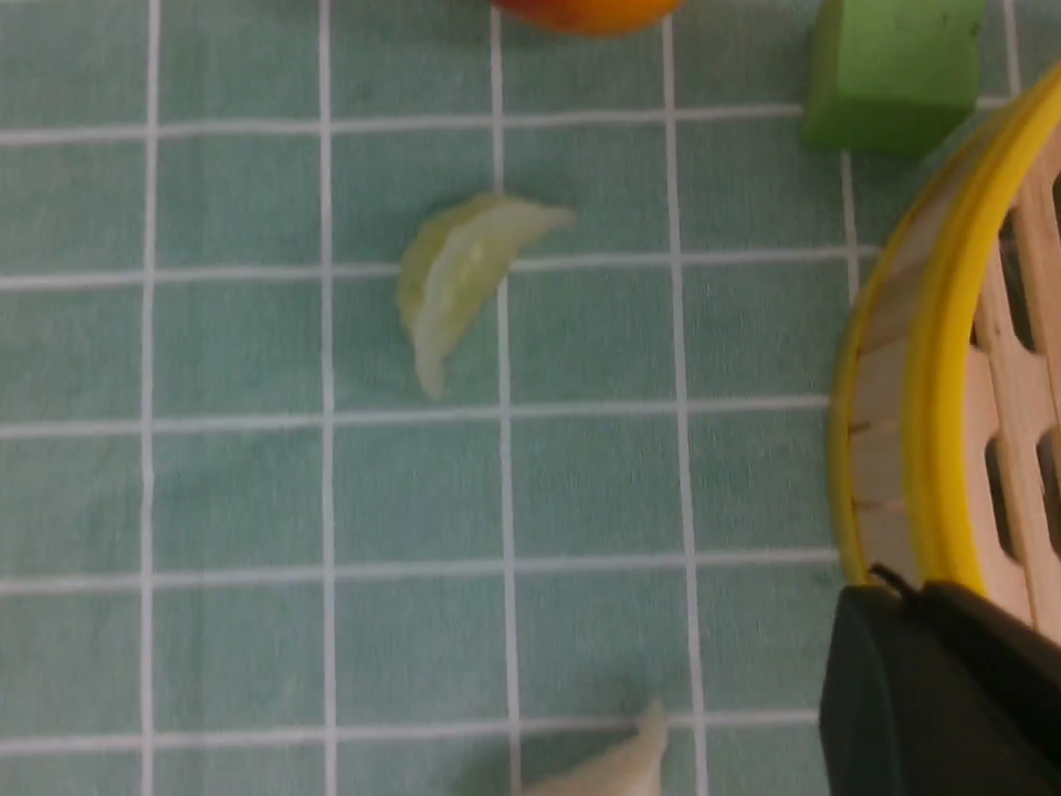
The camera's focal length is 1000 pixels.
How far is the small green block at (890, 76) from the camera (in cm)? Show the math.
Physical size ~ 4.2 cm
Opposite edges: (809, 71), (979, 82)
Size in pixels = sqrt((979 - 809)**2 + (82 - 71)**2) = 170 px
Distance from the camera = focal length * physical size / size in pixels = 1000 * 4.2 / 170 = 24.7 cm
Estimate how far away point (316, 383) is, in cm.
26.8
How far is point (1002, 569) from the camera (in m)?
0.22
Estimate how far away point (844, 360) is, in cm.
26.1
